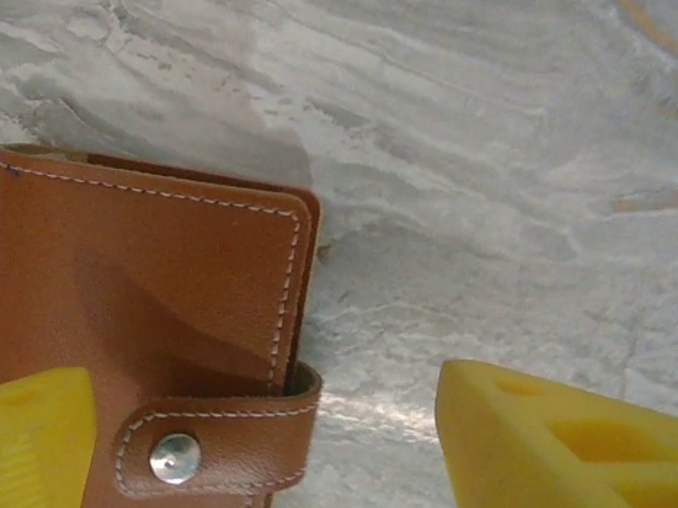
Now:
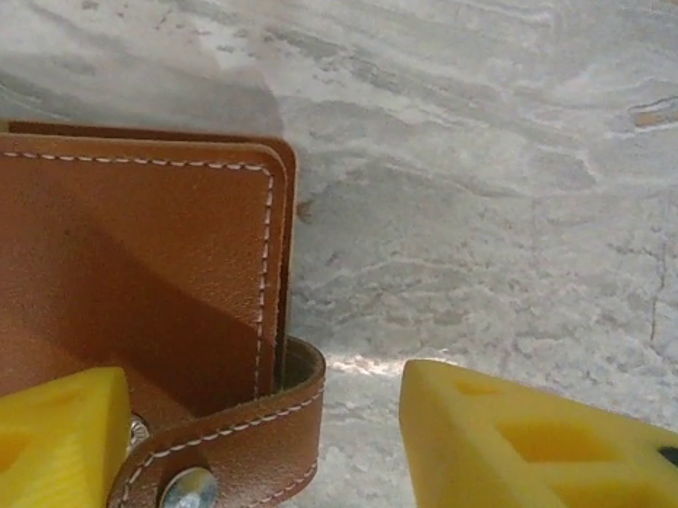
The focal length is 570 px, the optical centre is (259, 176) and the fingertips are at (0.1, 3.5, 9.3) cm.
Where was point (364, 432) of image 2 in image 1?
[357, 454]
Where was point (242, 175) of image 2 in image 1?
[274, 218]
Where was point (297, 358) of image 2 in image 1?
[300, 377]
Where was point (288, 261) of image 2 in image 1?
[305, 294]
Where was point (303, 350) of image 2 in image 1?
[307, 372]
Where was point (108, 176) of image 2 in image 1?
[166, 208]
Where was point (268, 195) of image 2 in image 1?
[294, 237]
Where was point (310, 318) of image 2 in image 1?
[320, 346]
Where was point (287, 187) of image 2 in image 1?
[310, 231]
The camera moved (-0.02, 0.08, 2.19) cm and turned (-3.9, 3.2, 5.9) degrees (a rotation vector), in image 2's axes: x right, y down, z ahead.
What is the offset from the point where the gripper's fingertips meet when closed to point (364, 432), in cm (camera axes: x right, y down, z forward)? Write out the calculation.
In image 1: (357, 454)
Lens distortion: small
Corrected for the turn = (357, 454) rotated by (3.9, -3.2, -5.9) degrees = (347, 396)
Parallax in y = 396 - 432 = -36 px
Pixels from centre = 396 - 176 = 220 px
Depth = (focal length * move down - pixels from centre * move ahead) / parallax = (570 * 0.08 - 220 * 2.19) / (-36) = (45.6 - 481.8) / (-36) = -436.2 / (-36) = 12.1 cm
Right of the camera = (x - centre x) * depth / focal length = (364 - 259) * 12.1 / 570 = 2.2 cm
Down from the camera = (y - centre y) * depth / focal length = (432 - 176) * 12.1 / 570 = 5.4 cm
Offset = (right, down, depth) - fingertips = (2.2, 5.4, 12.1) - (0.1, 3.5, 9.3) = (2.1, 1.9, 2.8) cm
Between the fingers? no
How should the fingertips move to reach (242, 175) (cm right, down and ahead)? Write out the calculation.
In image 1: (274, 218)
Lens distortion: small
Corrected for the turn = (274, 218) rotated by (3.9, -3.2, -5.9) degrees = (244, 179)
Parallax in y = 179 - 175 = 4 px, too small to triangulate
Estimated depth: about 9.2 cm
Right of the camera = (x - centre x) * depth / focal length = (242 - 259) * 9.2 / 570 = -0.3 cm
Down from the camera = (y - centre y) * depth / focal length = (175 - 176) * 9.2 / 570 = 0.0 cm
Offset = (right, down, depth) - fingertips = (-0.3, 0.0, 9.2) - (0.1, 3.5, 9.3) = (-0.4, -3.5, -0.1) cm
Between the fingers? no
